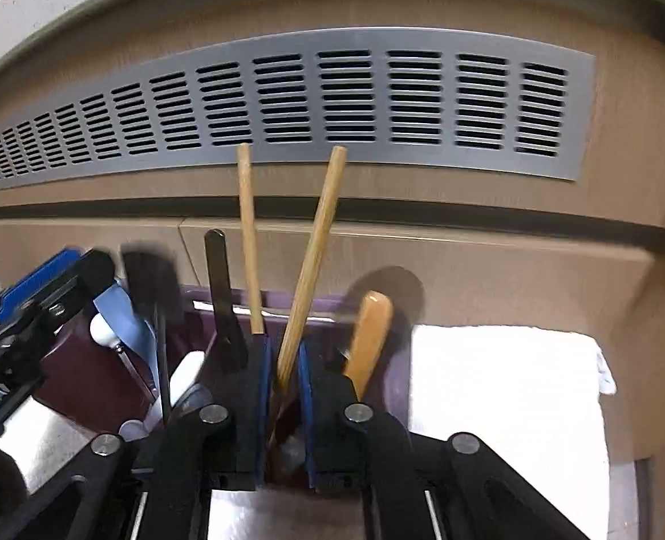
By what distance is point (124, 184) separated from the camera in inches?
9.50

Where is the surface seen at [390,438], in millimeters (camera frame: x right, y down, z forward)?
(14, 39, 74)

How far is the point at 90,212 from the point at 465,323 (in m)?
0.363

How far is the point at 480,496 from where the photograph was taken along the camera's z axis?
5.6 cm

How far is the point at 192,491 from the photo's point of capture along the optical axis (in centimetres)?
5.3

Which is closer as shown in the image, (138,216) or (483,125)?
(483,125)

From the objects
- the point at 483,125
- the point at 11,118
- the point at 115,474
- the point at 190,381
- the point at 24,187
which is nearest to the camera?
the point at 115,474

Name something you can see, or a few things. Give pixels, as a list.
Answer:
- chopstick (312,268)

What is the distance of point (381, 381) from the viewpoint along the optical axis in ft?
0.450

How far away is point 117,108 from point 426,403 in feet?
1.001

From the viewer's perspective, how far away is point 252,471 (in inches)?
2.64

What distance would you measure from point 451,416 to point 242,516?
15.1cm

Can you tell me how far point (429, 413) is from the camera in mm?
222

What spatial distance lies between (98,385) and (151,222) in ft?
0.504

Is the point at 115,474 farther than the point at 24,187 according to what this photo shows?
No

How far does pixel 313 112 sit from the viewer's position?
0.611ft

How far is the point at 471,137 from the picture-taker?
0.586 ft

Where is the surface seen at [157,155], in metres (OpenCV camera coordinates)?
(-0.124, -0.082, 0.219)
